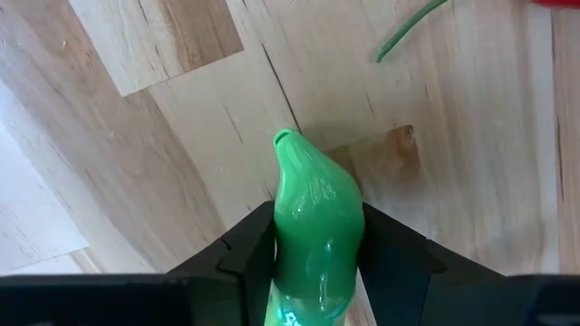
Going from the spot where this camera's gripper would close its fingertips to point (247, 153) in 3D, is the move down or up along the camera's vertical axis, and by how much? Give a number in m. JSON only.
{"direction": "up", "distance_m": 0.023}

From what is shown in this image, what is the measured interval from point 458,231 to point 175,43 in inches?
4.66

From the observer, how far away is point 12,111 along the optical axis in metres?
0.099

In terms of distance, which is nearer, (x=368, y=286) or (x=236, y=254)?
(x=236, y=254)

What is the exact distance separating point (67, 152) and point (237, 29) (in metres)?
0.075

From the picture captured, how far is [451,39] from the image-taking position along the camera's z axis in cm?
8.9

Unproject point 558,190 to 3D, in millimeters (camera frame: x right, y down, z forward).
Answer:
(97, 9, 105)

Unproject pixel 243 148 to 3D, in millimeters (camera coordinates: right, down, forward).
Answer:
(-17, -6, 102)

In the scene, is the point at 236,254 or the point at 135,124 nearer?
the point at 236,254

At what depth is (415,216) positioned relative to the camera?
111 millimetres

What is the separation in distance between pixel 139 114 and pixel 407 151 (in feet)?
0.302

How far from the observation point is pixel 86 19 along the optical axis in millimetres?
88

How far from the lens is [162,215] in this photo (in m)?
0.112

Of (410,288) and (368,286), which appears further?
(368,286)

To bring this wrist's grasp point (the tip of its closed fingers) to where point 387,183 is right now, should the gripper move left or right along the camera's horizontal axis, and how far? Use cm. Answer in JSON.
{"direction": "right", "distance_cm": 2.4}

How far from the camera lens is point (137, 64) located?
0.303 feet

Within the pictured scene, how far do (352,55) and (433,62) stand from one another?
25 mm

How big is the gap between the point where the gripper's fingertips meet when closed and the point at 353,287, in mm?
28

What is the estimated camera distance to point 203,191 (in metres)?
0.108

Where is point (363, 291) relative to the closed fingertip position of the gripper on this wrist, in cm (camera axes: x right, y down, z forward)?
(2.1, 3.5, 1.7)

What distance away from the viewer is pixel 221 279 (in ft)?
0.151

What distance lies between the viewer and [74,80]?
9.4 cm

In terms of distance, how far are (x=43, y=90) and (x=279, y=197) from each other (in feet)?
0.282

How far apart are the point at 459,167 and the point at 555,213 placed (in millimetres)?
43

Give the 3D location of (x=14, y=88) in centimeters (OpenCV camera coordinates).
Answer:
(-9.2, -2.6, 9.6)
